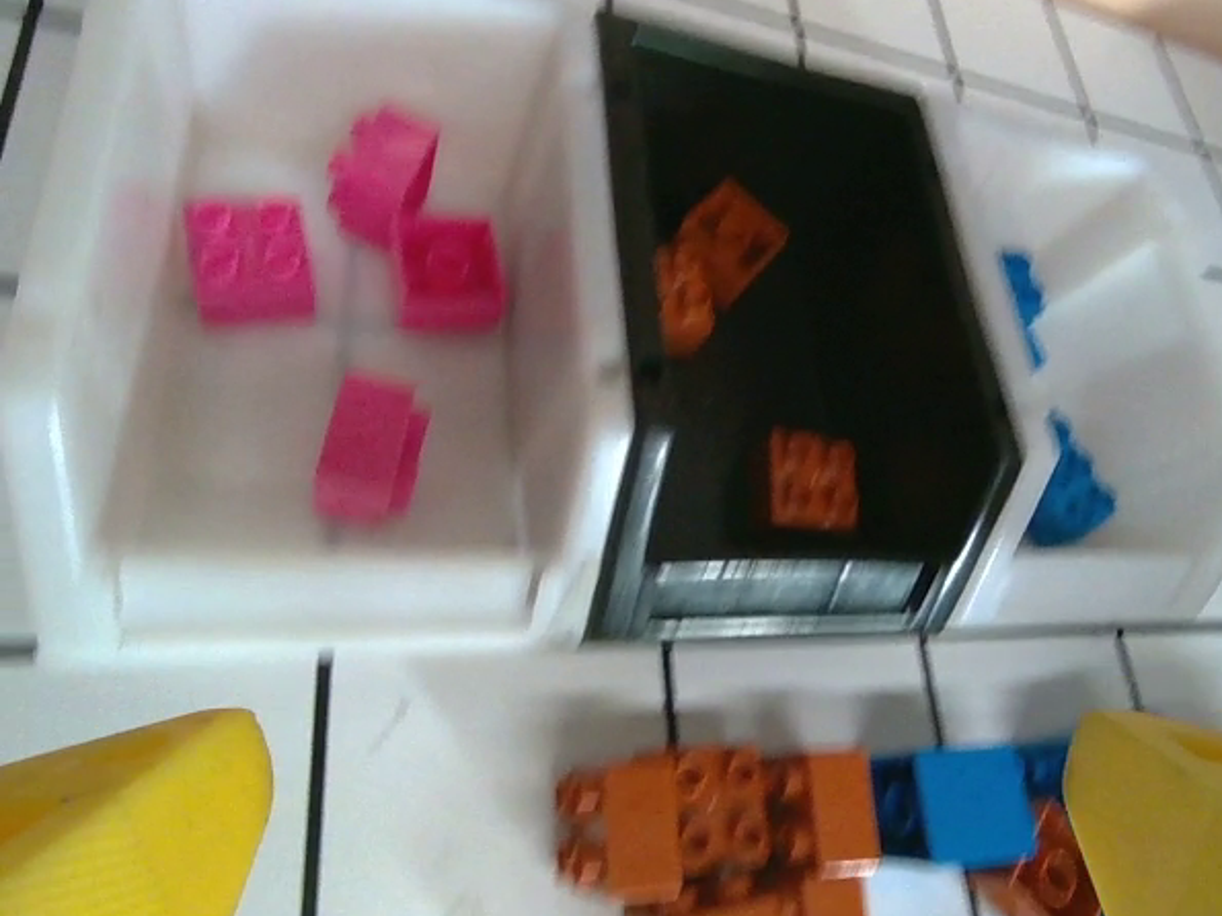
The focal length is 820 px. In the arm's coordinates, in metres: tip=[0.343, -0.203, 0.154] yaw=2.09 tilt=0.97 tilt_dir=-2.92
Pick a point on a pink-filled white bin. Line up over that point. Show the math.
Pink-filled white bin: pixel (309, 590)
Going straight down, the gripper lands at: (443, 798)
Error right in the picture: about -0.042 m
Error up in the picture: about 0.041 m
Picture right, in the arm's axes = (cos(yaw), sin(yaw)) = (cos(2.09), sin(2.09)) = (-0.496, 0.868)
Picture up, in the arm's axes = (-sin(yaw), cos(yaw)) = (-0.868, -0.496)
Move = error right * picture right + error up * picture up = -0.042 * (-0.496, 0.868) + 0.041 * (-0.868, -0.496) = (-0.015, -0.057) m
New position = tip + move = (0.343, -0.203) + (-0.015, -0.057) = (0.328, -0.260) m
Distance to move = sqrt((-0.015)^2 + (-0.057)^2) = 0.059 m
Lined up already (within 0.02 m)? 0.059 >= 0.02, so no
